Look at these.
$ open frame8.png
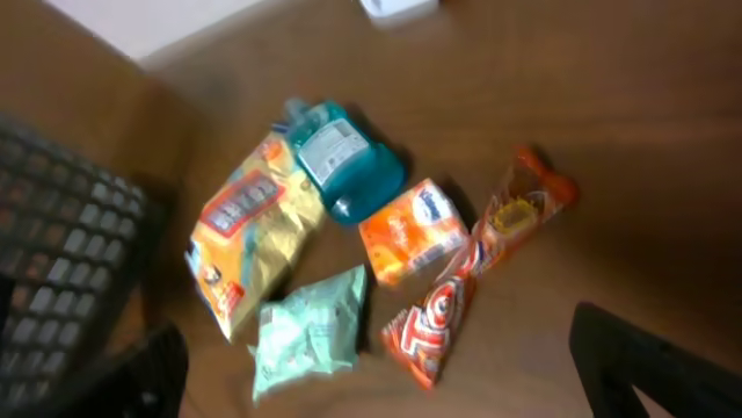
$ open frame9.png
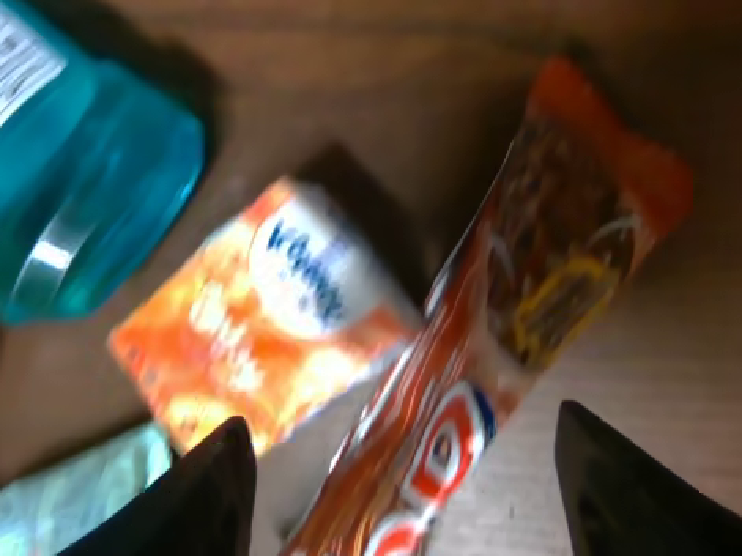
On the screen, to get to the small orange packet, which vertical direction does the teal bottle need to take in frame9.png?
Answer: down
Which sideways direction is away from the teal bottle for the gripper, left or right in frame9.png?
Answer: right
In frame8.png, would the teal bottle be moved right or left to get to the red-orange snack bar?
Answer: right
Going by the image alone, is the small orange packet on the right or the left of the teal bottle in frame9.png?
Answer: right
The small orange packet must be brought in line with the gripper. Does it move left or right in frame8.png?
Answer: left
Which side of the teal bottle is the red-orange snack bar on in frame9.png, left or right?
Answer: right
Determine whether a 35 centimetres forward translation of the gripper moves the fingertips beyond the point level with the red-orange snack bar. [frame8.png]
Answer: yes
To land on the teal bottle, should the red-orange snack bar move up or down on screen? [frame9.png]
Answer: up
